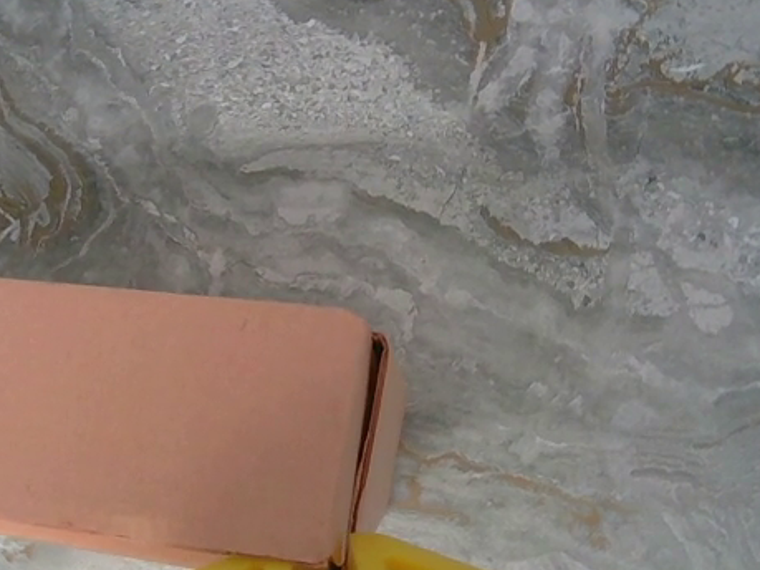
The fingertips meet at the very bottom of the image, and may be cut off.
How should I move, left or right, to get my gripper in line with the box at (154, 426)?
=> left
